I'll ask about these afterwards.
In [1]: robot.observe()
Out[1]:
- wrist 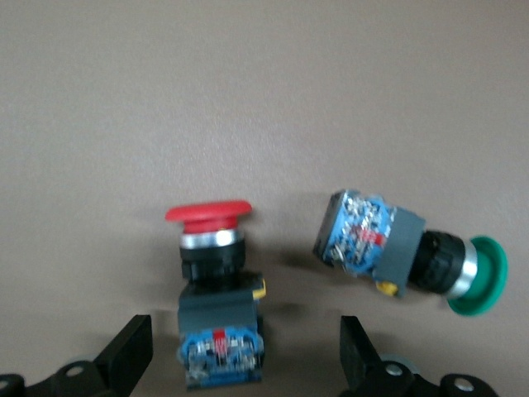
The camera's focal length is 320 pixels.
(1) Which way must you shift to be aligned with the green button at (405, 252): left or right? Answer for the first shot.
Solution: right
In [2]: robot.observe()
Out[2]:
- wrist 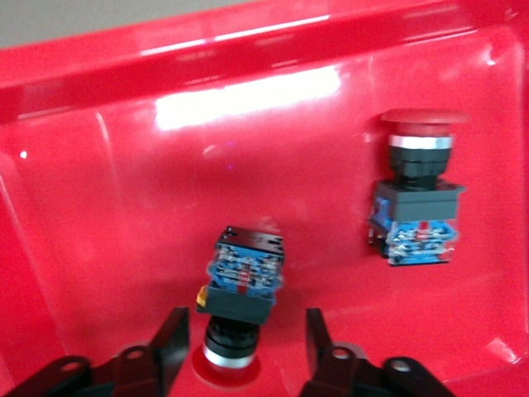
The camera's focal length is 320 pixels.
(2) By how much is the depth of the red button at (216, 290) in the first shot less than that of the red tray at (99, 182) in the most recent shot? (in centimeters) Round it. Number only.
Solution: 3
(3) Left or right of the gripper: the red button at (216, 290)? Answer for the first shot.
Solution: left
